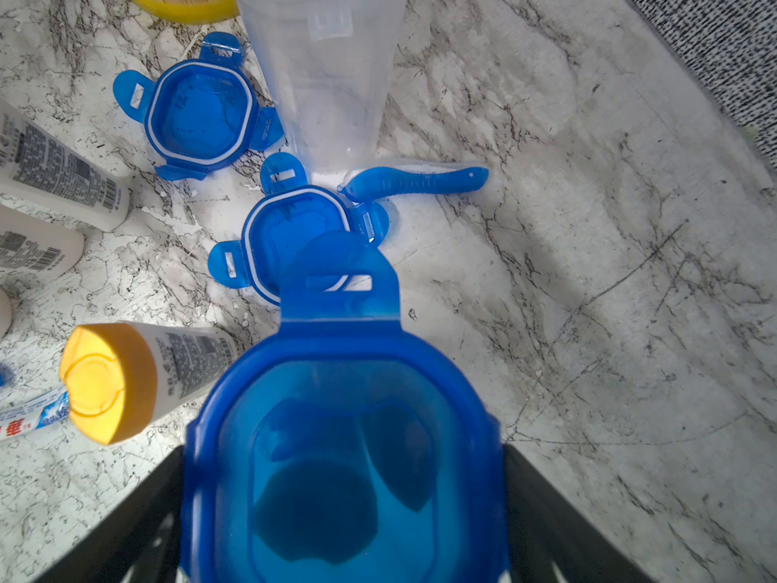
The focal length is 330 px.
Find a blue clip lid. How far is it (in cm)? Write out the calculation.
Position in the image: (199, 112)
Edge pixels: (176, 64), (225, 166)
Size in pixels = sqrt((225 - 176)^2 + (166 - 64)^2) = 113 px
Physical size ≈ 8.6 cm
Distance = focal length * physical size / size in pixels = 330 * 8.6 / 113 = 25.1 cm
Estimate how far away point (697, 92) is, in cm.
25.9
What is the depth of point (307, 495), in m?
0.083
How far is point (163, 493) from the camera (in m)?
0.078
